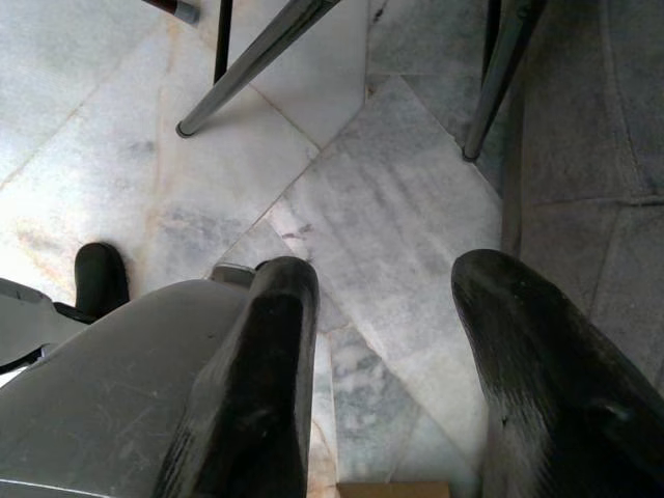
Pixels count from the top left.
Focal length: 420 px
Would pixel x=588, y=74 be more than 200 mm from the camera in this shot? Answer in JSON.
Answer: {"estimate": true}
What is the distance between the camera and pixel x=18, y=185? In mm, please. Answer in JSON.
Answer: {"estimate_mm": 623}
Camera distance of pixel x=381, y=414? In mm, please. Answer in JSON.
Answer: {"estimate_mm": 667}
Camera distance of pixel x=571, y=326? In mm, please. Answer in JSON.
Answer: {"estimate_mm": 67}
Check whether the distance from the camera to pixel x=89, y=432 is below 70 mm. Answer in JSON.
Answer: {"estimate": false}
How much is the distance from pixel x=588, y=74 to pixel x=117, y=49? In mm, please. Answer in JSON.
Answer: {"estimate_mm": 599}
